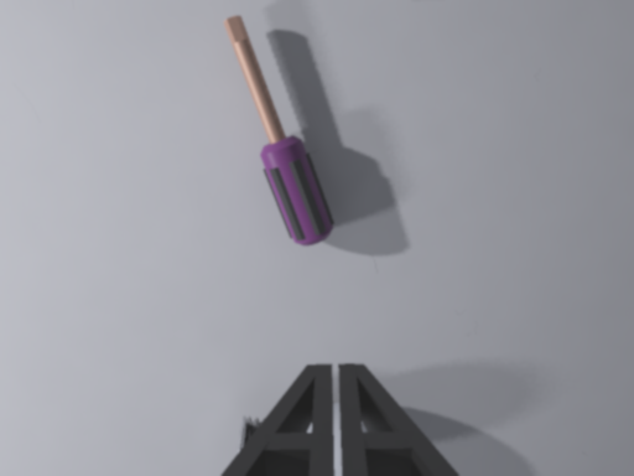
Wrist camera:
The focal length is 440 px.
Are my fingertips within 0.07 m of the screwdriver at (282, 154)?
nope
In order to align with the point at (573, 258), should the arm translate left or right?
right
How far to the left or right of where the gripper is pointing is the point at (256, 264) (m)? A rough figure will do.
left 0.04 m
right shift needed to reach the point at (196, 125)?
nope
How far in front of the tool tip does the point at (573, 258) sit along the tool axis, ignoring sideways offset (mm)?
165 mm
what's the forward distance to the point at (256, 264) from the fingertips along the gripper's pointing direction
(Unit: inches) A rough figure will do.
6 in
